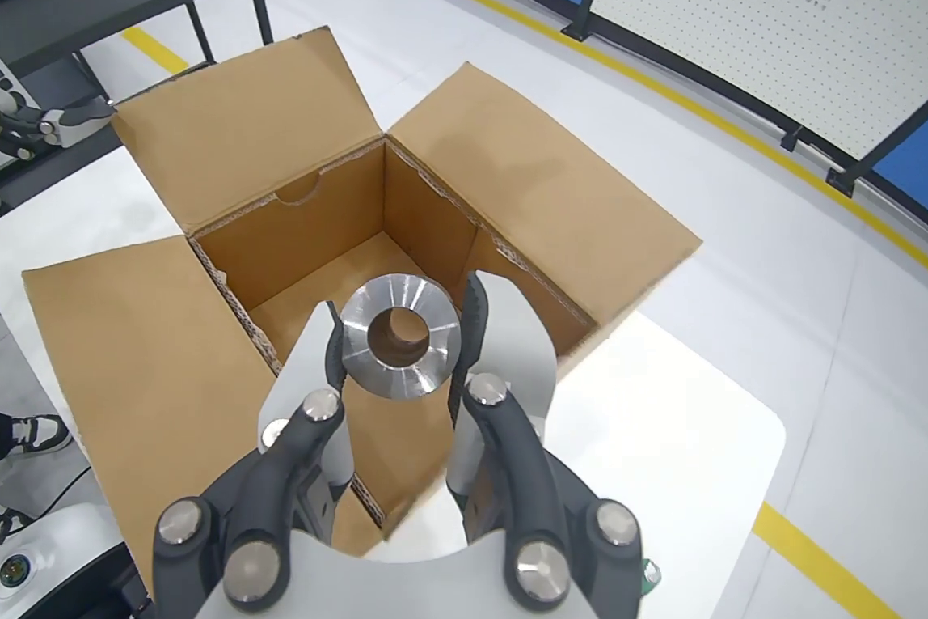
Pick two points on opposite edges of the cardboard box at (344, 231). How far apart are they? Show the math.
True span ≈ 45.0 cm
Opposite edges: (59, 378), (556, 123)
Span in the image = √((556 - 59)² + (378 - 123)²) = 559 px
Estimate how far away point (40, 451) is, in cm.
96.2
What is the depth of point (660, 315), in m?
1.261
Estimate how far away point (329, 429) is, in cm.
8.5
